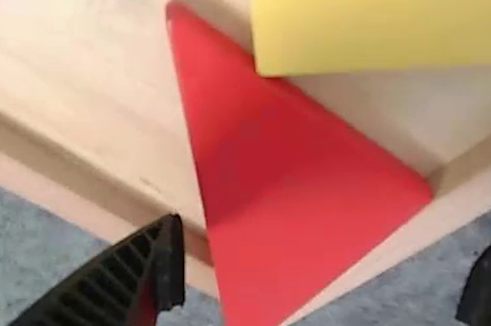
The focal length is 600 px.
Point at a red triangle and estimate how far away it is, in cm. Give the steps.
Pixel: (302, 193)
Endpoints: (198, 181), (378, 147)
Size in pixels = √((378 − 198)² + (181 − 147)²) = 183 px
True size ≈ 3.9 cm
Depth = focal length × true size ÷ size in pixels = 600 × 3.9 ÷ 183 = 12.8 cm
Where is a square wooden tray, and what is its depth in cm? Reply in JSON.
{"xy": [12, 47], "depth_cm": 12.3}
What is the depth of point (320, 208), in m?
0.134
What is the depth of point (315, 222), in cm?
13.7
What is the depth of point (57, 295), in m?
0.097
